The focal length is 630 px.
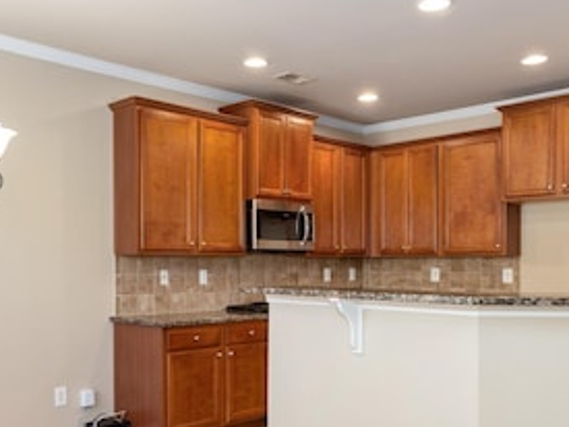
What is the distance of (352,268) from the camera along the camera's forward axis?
6.75 metres

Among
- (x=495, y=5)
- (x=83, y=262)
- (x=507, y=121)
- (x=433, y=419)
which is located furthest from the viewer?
(x=507, y=121)

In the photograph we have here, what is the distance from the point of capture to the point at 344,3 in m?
3.65

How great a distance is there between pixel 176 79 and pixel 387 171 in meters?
2.37

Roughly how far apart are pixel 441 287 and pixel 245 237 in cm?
218

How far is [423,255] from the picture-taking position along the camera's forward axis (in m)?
6.25

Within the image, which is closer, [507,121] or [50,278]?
[50,278]

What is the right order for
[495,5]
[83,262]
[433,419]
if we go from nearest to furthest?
[433,419] < [495,5] < [83,262]

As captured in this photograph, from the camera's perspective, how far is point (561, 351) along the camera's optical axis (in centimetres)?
258

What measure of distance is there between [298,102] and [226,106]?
3.01 feet

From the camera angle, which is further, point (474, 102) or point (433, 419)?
point (474, 102)

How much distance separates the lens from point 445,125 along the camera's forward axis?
20.5 feet

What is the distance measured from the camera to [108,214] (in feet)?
15.0

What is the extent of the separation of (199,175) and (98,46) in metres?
1.17

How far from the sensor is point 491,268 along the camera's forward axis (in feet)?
19.3

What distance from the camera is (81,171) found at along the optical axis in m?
4.44

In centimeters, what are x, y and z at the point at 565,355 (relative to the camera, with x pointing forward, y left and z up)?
(258, -113, -58)

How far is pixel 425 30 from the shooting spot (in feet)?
13.4

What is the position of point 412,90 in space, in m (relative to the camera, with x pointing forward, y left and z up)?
(5.47, -1.05, 1.01)

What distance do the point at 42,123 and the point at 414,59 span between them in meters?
2.64

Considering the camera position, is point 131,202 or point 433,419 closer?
point 433,419

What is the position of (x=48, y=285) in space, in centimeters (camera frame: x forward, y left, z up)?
(418, 163, -49)

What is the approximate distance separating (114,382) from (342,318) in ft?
7.37
